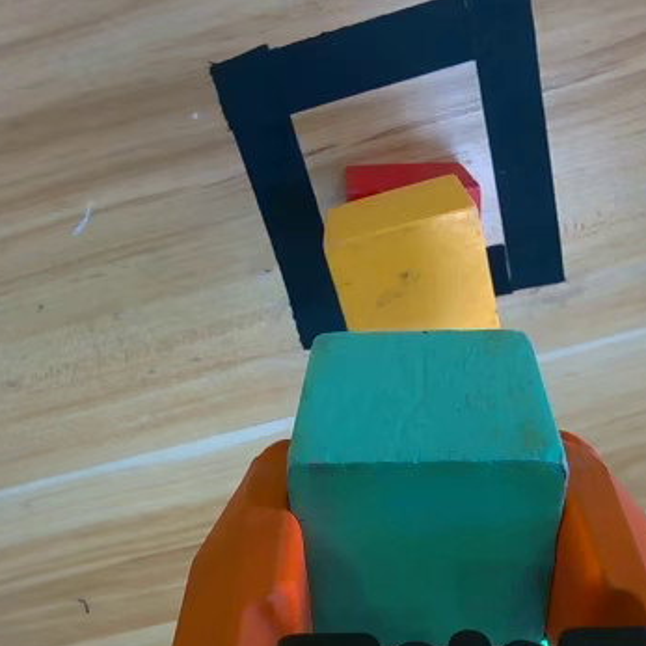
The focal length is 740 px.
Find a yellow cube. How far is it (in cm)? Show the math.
Location: (410, 259)
Endpoints: (331, 277), (485, 248)
Size in pixels = sqrt((485 - 331)^2 + (277 - 248)^2) = 157 px
Actual size ≈ 4.0 cm
Distance = focal length * actual size / size in pixels = 740 * 4.0 / 157 = 18.9 cm
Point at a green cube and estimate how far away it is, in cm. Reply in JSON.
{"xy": [423, 481], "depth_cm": 10.7}
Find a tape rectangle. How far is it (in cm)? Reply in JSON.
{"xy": [511, 120], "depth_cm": 24.4}
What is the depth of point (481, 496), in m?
0.11
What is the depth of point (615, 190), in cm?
25.8
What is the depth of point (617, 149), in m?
0.25
